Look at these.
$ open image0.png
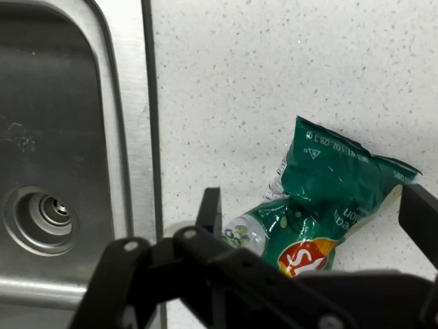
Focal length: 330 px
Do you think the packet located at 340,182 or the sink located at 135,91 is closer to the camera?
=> the packet
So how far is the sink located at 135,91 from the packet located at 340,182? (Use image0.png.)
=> roughly 18.0 cm
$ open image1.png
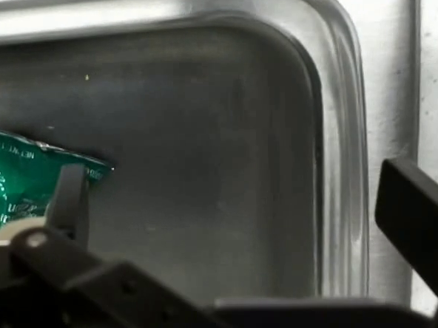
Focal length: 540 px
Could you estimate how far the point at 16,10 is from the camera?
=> roughly 25.3 cm
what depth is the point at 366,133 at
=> roughly 30.4 cm
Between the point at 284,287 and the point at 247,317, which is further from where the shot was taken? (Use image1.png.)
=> the point at 284,287
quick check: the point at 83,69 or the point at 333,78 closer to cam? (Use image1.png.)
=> the point at 333,78
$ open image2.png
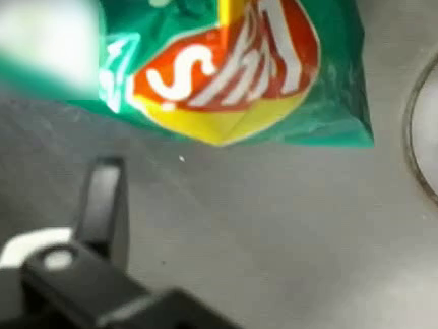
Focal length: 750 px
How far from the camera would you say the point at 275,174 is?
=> roughly 28.6 cm
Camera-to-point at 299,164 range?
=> roughly 28.3 cm
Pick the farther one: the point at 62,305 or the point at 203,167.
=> the point at 203,167
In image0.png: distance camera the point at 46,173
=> roughly 48.5 cm
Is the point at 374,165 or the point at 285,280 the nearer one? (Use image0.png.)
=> the point at 285,280
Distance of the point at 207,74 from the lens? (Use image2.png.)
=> roughly 17.7 cm
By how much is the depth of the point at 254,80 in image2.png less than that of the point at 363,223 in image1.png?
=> 13.8 cm
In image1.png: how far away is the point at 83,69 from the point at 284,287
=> roughly 20.1 cm
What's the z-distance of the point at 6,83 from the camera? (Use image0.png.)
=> roughly 44.2 cm
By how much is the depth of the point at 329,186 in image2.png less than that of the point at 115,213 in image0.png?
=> 4.4 cm
